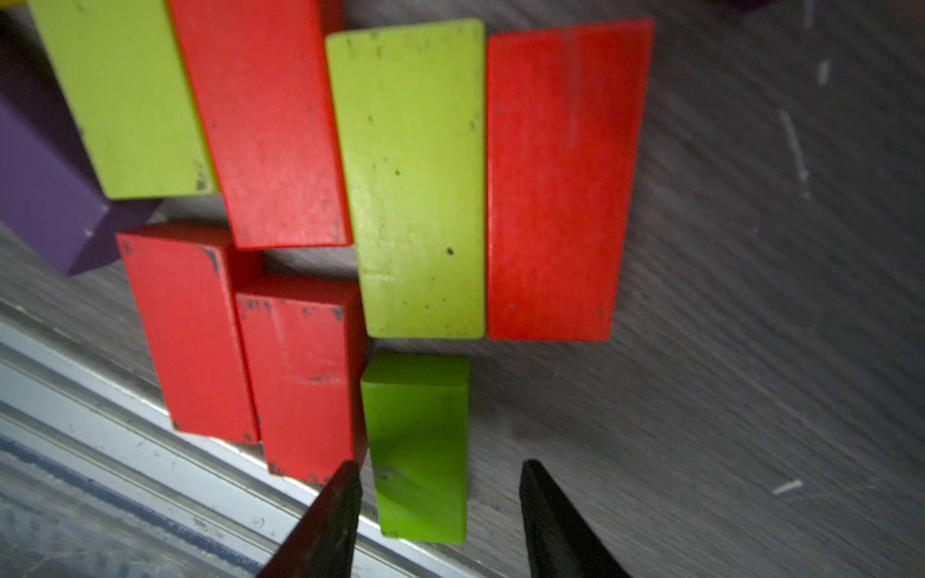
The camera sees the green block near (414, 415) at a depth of 9.0 cm.
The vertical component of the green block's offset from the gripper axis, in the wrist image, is 1.9 cm up.
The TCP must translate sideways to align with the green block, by 1.0 cm to the left.
